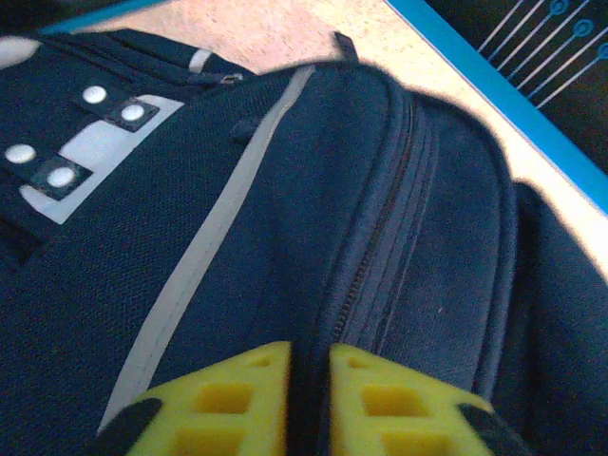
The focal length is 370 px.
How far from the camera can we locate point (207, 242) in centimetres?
13.2

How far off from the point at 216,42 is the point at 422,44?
26.3 centimetres

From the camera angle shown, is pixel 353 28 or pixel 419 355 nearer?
pixel 419 355

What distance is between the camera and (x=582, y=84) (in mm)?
446

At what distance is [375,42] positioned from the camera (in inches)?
17.87

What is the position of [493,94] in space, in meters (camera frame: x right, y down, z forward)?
(0.246, -0.173, 0.476)

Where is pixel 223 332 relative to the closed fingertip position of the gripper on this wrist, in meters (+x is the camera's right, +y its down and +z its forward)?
(-0.027, -0.001, 0.024)

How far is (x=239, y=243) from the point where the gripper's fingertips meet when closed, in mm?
51

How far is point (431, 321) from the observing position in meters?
0.106

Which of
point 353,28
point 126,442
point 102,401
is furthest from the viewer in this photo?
point 353,28

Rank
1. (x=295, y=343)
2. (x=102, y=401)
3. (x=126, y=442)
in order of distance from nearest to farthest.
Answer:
(x=126, y=442) < (x=295, y=343) < (x=102, y=401)

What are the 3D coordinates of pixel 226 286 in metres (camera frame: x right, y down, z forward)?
(-0.026, 0.019, 0.122)

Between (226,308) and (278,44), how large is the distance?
0.374 metres

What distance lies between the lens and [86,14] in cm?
37.3

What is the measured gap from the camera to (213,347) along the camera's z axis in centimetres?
11.5

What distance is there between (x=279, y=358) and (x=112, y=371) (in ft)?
0.239

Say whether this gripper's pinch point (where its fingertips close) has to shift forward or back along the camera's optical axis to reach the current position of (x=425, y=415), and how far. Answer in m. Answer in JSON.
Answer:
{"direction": "back", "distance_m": 0.030}

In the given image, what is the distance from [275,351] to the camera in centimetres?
8.3

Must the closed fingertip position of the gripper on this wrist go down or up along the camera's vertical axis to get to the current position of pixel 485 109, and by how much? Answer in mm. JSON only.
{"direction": "up", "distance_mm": 181}

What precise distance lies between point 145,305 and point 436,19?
552mm

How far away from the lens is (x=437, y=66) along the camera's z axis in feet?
1.525

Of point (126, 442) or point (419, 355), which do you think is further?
point (419, 355)

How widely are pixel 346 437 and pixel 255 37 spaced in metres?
0.433

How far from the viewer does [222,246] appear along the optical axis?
0.129 m

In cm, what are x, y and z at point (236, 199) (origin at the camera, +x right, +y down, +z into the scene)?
(-2.5, -1.0, 13.6)

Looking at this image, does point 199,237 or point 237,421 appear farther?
point 199,237

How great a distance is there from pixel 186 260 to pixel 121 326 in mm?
31
